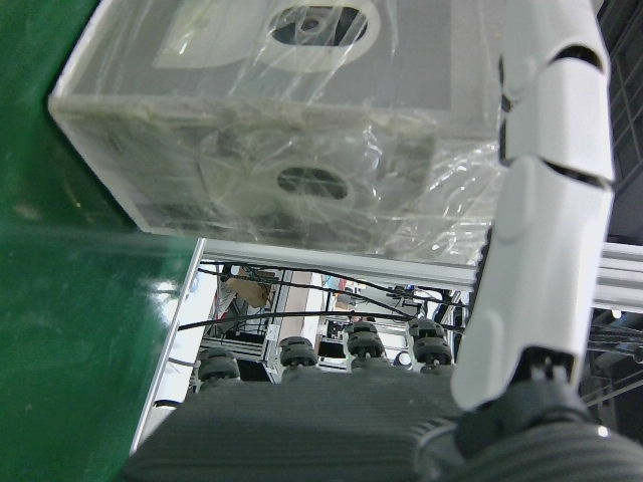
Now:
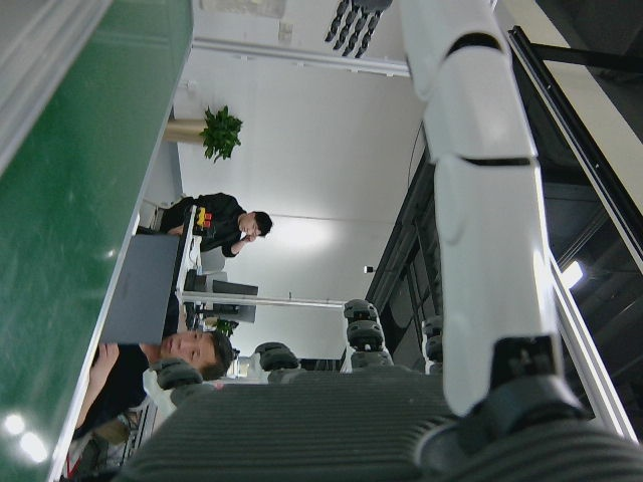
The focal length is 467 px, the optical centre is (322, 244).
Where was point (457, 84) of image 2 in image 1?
moved
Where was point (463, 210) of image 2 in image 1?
moved
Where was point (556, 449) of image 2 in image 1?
on the gripper
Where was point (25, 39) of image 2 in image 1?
out of view
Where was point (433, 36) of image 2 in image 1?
moved
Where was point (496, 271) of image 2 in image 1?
moved
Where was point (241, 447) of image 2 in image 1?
on the gripper
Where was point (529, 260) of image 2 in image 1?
moved
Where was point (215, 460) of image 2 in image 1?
on the gripper
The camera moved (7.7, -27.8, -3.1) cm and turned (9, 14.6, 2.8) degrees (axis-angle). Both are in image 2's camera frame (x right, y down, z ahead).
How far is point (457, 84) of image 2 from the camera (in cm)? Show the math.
Match in image 1: it moved, so can't triangulate
Depth ≈ 10.1 cm
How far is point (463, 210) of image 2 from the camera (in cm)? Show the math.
Match in image 1: it moved, so can't triangulate
Depth ≈ 9.0 cm
